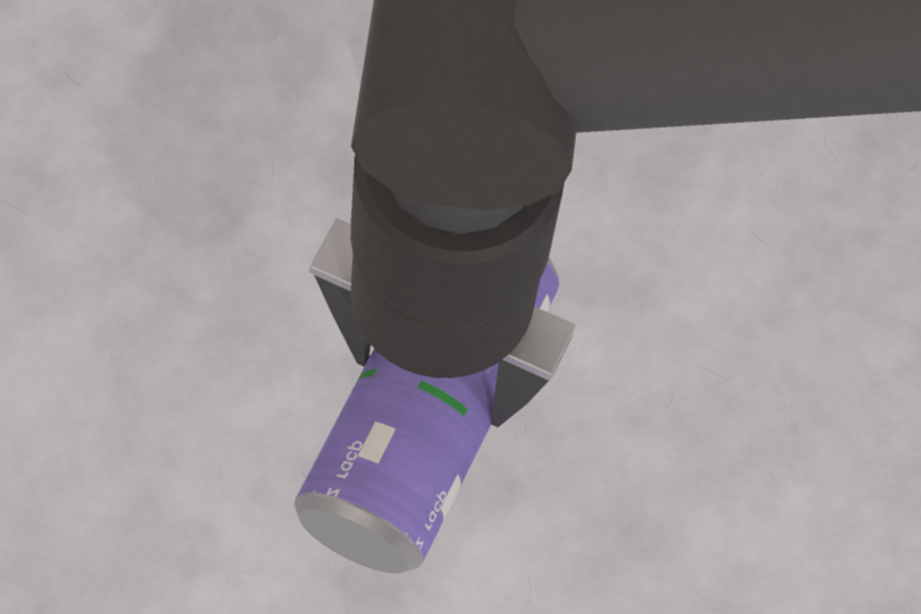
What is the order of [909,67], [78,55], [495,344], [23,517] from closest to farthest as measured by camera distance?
[909,67] → [495,344] → [23,517] → [78,55]

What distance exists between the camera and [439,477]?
3.233ft

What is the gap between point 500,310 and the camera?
2.868 feet

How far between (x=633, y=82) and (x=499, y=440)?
2.013 feet

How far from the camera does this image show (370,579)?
131.0cm

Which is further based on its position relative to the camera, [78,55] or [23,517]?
[78,55]

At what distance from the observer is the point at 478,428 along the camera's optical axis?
1.001m

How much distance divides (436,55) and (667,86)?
6.5cm

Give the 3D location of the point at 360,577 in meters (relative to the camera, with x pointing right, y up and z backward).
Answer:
(-0.049, -0.133, -1.310)

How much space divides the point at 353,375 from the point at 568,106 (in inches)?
24.29

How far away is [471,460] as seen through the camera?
100.5cm

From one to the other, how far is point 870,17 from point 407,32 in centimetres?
13.0

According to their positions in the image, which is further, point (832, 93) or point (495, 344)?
point (495, 344)

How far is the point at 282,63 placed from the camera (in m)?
1.435

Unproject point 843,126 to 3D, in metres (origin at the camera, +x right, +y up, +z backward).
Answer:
(0.203, 0.096, -1.415)

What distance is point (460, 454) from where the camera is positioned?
99.3 cm

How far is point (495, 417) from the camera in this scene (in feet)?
3.289

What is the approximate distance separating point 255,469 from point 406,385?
1.176 ft

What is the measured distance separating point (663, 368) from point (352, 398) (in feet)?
1.257

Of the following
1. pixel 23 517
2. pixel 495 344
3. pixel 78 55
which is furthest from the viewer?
pixel 78 55

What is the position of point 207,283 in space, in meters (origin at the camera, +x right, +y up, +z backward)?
(-0.131, 0.012, -1.379)

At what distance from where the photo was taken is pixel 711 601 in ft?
4.276

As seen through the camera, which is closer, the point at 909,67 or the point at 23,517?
the point at 909,67
